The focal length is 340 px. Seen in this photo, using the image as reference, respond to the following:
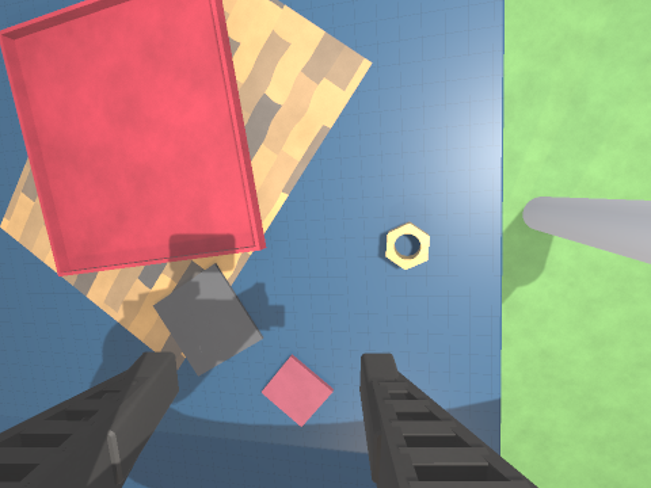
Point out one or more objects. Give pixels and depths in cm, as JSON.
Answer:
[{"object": "tray", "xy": [136, 125], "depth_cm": 38.5}, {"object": "tile", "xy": [297, 391], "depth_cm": 38.6}, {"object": "nut", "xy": [407, 259], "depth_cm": 32.3}]

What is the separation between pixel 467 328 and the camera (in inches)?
13.32

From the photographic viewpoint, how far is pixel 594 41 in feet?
2.700

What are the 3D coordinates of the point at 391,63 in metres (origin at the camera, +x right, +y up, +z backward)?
(0.061, 0.168, -0.319)

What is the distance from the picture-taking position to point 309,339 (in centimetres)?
37.9

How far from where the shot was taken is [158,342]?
0.425 m

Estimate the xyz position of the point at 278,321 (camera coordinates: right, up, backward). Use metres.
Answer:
(-0.052, -0.087, -0.385)

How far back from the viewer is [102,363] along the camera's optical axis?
45.1 centimetres

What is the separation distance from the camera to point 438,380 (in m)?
0.353

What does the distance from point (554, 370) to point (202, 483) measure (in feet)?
3.117

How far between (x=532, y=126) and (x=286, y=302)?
84.9 cm

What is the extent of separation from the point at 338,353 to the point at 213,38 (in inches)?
13.81

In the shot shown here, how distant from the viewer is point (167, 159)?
1.256 feet

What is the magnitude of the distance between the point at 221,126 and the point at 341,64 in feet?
0.449

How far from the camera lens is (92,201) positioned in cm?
41.3
